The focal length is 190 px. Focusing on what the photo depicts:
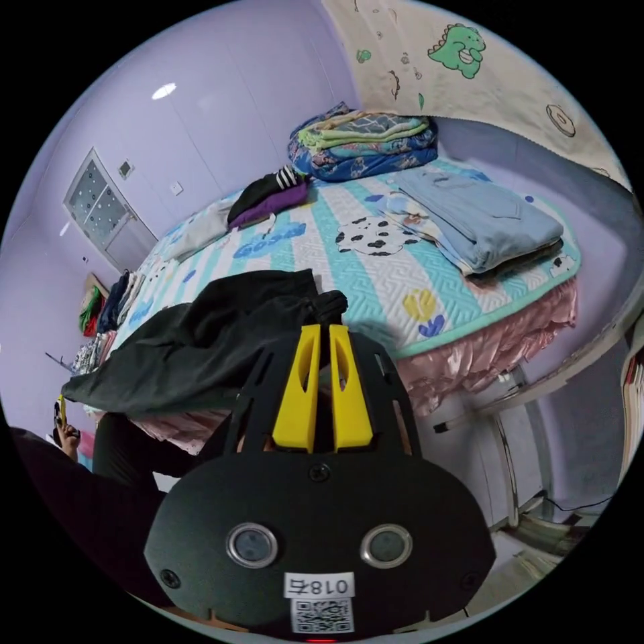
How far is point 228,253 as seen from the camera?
24.13 inches

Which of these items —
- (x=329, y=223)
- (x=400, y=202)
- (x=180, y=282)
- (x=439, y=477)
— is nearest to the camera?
(x=439, y=477)

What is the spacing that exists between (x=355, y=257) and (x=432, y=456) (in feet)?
2.59

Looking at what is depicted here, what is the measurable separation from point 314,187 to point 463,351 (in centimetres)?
87.6

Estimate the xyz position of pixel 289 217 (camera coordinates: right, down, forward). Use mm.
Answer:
(-131, -414, 627)

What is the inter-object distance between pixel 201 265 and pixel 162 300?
23.9 cm

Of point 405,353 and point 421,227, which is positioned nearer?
point 405,353

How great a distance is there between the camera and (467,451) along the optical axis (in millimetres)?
536

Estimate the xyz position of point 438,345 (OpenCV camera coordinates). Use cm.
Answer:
(18.8, 2.7, 27.8)

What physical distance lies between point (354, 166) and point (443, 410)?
110.8 centimetres

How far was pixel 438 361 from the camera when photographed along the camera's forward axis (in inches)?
12.49

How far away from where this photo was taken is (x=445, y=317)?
0.905ft

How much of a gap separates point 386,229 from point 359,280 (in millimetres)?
213

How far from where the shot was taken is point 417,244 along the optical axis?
0.36m

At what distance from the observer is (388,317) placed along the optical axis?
0.979ft

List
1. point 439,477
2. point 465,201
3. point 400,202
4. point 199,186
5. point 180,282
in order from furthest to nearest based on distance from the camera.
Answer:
1. point 199,186
2. point 180,282
3. point 400,202
4. point 465,201
5. point 439,477

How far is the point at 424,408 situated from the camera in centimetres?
67.4

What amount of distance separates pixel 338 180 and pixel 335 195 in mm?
166

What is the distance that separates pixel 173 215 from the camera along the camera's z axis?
4.408 feet

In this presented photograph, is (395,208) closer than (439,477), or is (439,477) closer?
(439,477)

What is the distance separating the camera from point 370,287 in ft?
1.06

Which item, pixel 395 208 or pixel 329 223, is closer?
pixel 395 208

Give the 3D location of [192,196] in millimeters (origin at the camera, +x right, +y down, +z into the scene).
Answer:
(-1248, -1251, 1266)
